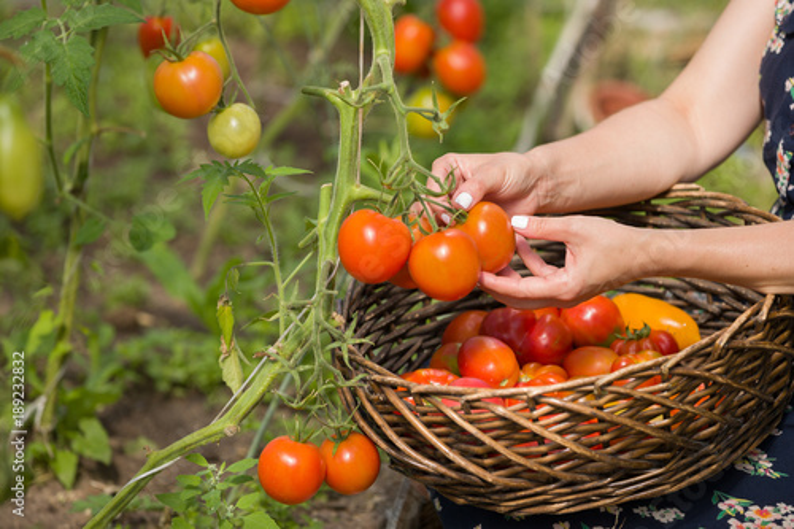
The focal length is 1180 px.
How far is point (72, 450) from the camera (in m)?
1.368
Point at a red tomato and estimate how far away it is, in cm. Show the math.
Position in the image: (373, 245)
Opposite edges: (340, 227), (404, 262)
Size in the image = sqrt((404 - 340)**2 + (262 - 227)**2) = 73 px
Actual size ~ 5.9 cm
Distance = focal length * actual size / size in the image = 1180 * 5.9 / 73 = 95.4 cm
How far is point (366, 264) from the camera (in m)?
0.969
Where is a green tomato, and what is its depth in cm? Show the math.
Position in the image: (234, 131)
Opposite edges: (215, 150), (254, 111)
Size in the image = sqrt((254 - 215)**2 + (150 - 111)**2) = 55 px
Actual size ~ 5.0 cm
Distance = focal length * actual size / size in the image = 1180 * 5.0 / 55 = 107.3 cm
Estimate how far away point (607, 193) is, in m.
1.227
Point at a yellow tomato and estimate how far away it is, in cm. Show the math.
Position in the image: (658, 316)
Opposite edges: (613, 297), (699, 335)
Size in the image = sqrt((699 - 613)**2 + (335 - 297)**2) = 94 px
Actual size ~ 9.4 cm
Distance = focal length * actual size / size in the image = 1180 * 9.4 / 94 = 118.0 cm
